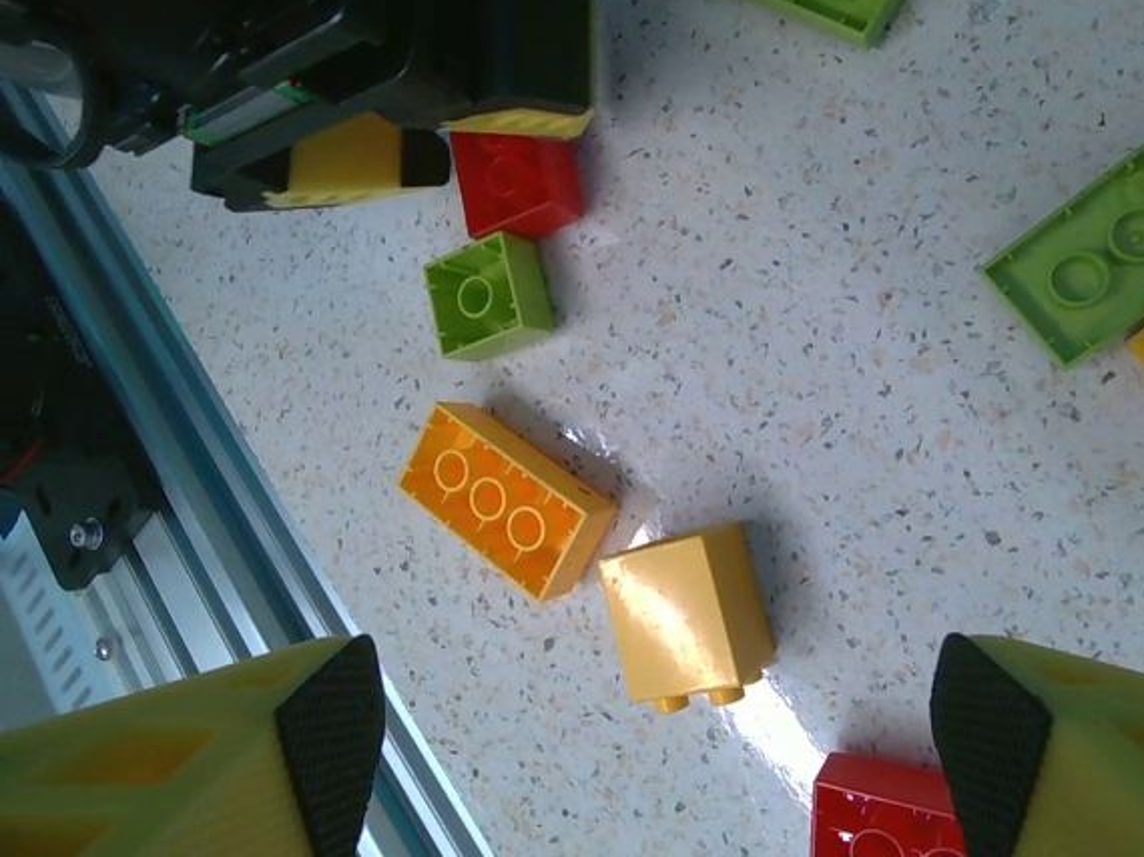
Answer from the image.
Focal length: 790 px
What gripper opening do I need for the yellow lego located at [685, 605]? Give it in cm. 4.1 centimeters
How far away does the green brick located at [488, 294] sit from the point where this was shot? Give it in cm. 25.0 centimeters
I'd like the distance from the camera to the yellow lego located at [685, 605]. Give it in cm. 19.9 centimeters
